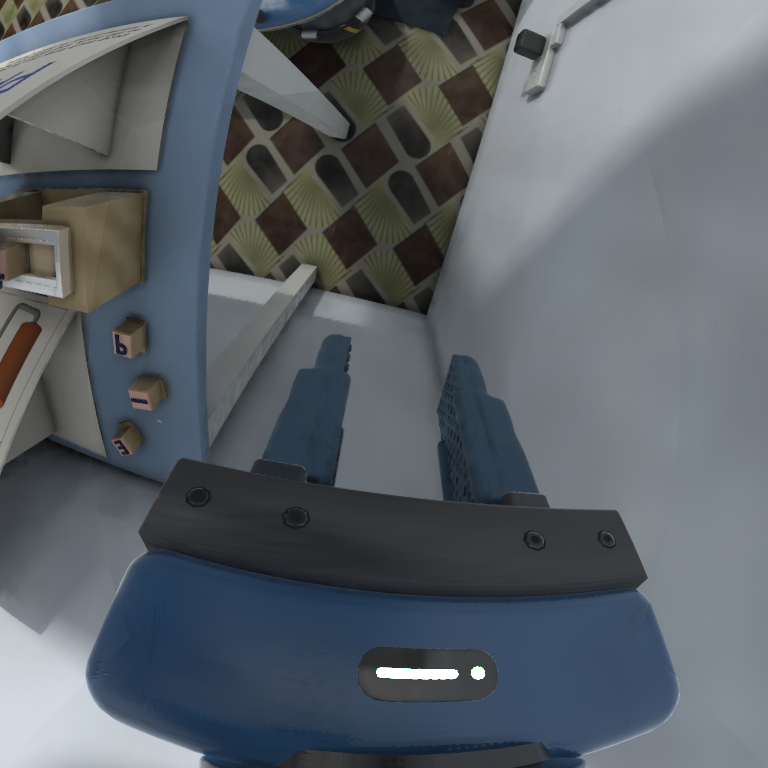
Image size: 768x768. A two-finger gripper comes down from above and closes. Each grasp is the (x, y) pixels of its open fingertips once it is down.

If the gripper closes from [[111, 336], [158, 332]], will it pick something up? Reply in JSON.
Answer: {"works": true}

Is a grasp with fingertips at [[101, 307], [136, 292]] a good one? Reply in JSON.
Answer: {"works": false, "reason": "misses"}

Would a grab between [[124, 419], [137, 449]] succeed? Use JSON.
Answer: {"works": true}

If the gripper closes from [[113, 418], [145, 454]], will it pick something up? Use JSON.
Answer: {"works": true}

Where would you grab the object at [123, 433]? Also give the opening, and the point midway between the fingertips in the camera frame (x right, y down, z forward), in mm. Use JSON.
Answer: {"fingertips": [[119, 418], [139, 451]], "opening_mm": 43, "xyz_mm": [-263, 53, 325]}

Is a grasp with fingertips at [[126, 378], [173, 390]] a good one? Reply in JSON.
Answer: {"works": true}

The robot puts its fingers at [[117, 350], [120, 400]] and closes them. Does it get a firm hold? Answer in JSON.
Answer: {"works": false, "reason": "misses"}

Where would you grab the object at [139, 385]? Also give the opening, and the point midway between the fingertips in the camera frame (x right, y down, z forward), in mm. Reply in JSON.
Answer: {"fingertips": [[151, 363], [151, 412]], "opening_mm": 57, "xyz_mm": [-210, 5, 294]}

